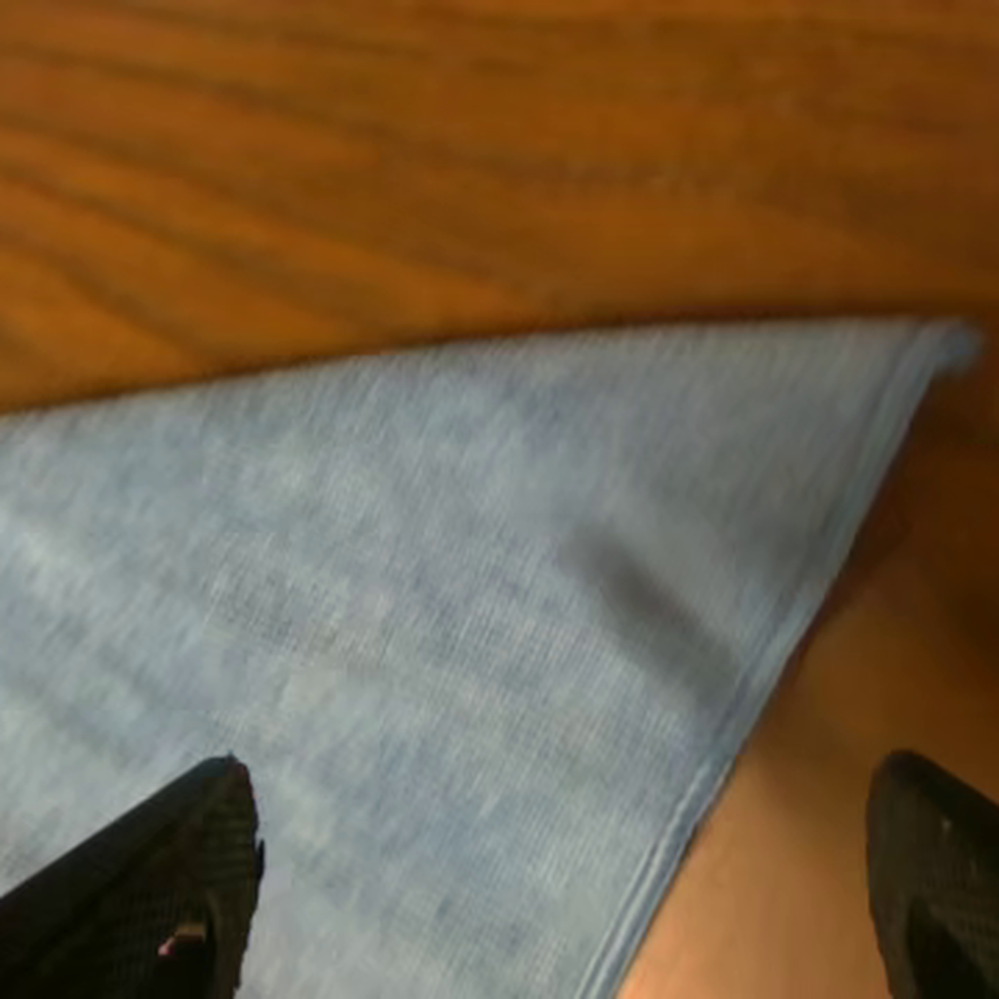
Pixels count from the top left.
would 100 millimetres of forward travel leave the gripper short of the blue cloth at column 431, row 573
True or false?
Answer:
False
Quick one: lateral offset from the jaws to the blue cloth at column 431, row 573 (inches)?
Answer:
Should be 0.8 inches left.
